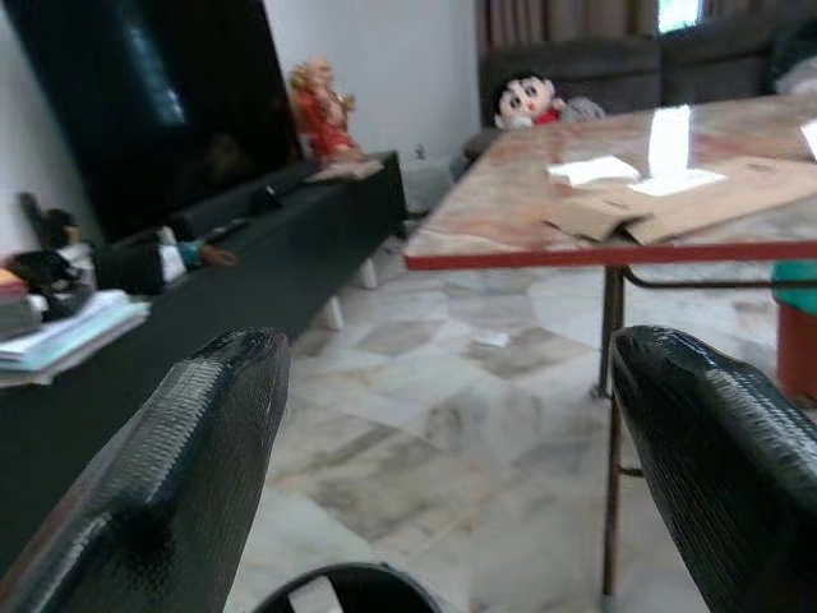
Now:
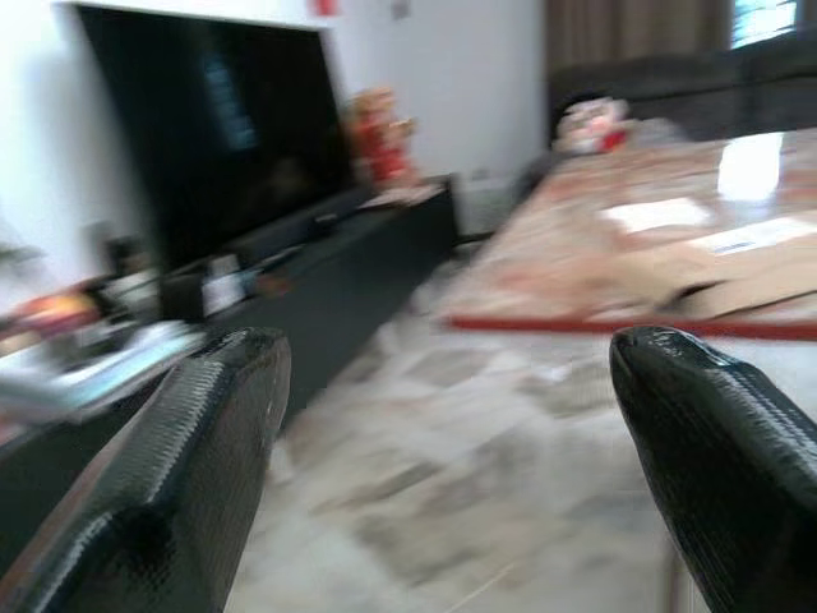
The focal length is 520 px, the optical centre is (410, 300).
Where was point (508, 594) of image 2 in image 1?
[464, 537]
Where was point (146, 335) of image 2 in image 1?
[94, 303]
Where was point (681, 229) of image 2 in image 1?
[613, 180]
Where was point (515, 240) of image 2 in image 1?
[466, 196]
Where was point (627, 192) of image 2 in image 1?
[563, 155]
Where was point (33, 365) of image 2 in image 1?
out of view
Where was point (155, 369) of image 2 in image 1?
[108, 336]
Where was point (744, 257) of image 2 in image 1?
[669, 198]
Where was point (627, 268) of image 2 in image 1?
[570, 210]
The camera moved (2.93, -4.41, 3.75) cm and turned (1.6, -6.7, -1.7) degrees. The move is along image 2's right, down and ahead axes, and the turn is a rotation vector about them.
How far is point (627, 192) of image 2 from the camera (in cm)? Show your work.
Same point in image 1: (563, 155)
Lens distortion: small
Corrected for the turn = (563, 155) rotated by (-1.6, 6.7, 1.7) degrees = (635, 170)
Parallax in y = 170 − 192 = -22 px
Pixels from centre = 170 − 300 = -130 px
Depth = (focal length × move down − pixels from centre × move ahead) / parallax = (520 × (-4.41) − (-130) × 3.75) / (-22) = (-2293.2 − (-487.5)) / (-22) = -1805.7 / (-22) = 82.1 cm
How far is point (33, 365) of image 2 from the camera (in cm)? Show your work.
Same point in image 1: out of view, so can't triangulate
Estimated depth ≈ 85.7 cm
